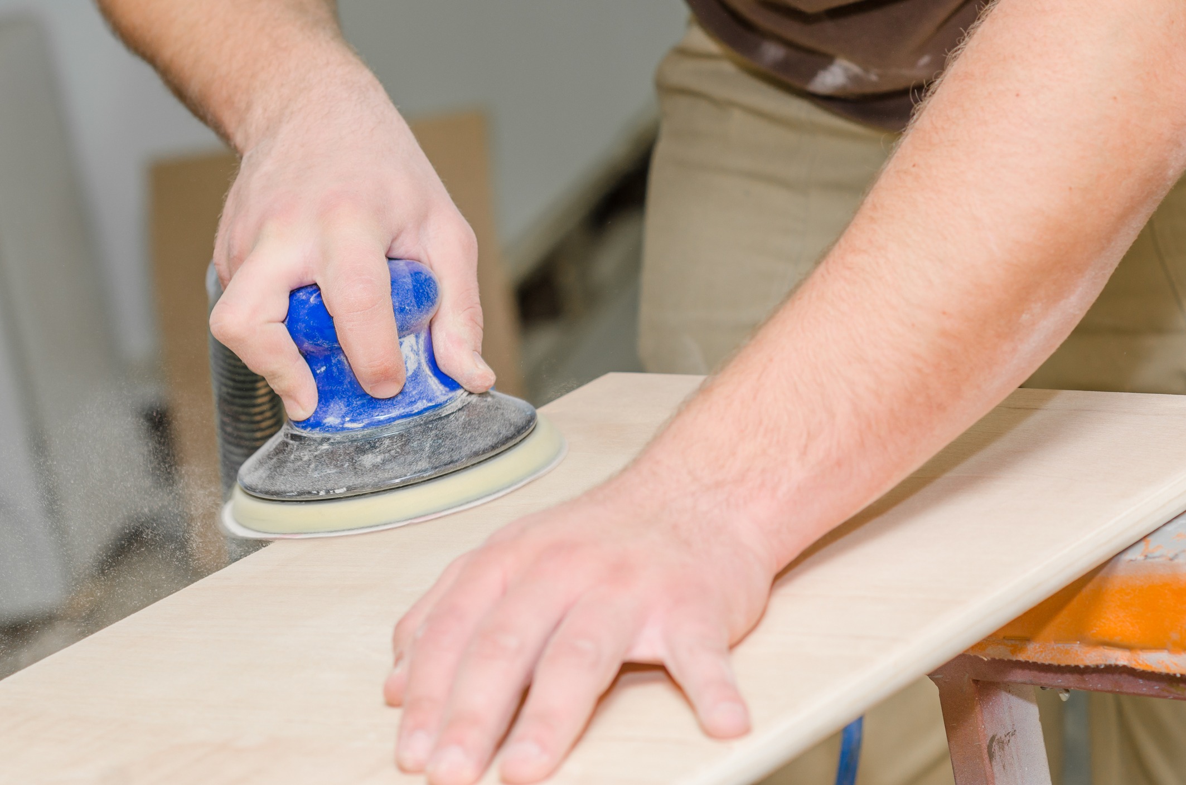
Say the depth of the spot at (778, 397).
approx. 661mm
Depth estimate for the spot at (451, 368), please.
approx. 772mm
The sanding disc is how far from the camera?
approx. 720mm
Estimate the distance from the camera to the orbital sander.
approx. 741mm
